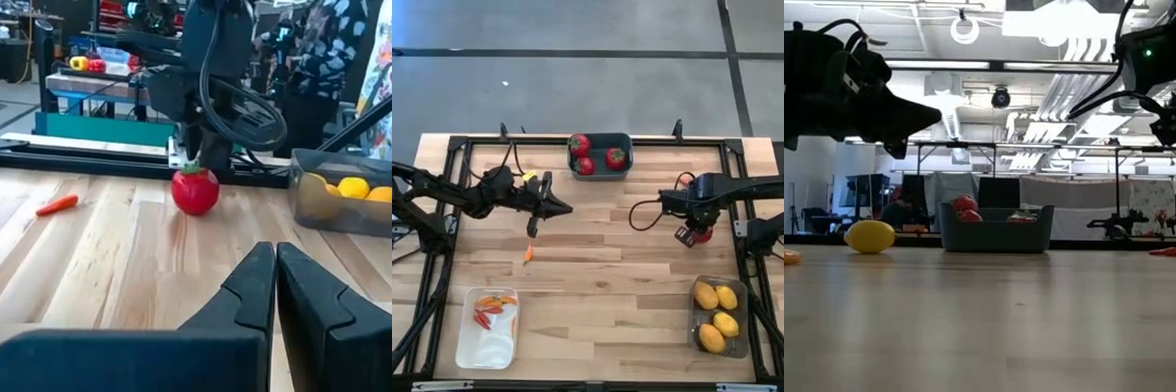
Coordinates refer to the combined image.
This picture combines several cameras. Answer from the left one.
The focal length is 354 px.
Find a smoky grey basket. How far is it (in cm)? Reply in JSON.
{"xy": [360, 207], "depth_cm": 50.4}
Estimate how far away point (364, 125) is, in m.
0.632
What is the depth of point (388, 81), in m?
3.330
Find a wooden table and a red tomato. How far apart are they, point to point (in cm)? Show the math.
Wooden table: at (112, 261), depth ≈ 37.7 cm
Red tomato: at (195, 190), depth ≈ 47.7 cm
Offset across the image ≈ 10.9 cm
Depth offset = 47.7 - 37.7 = 10.0 cm
Distance = √(offset across the image² + depth offset²) = √(10.9² + 10.0²) = 14.8 cm
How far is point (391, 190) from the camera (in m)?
0.553
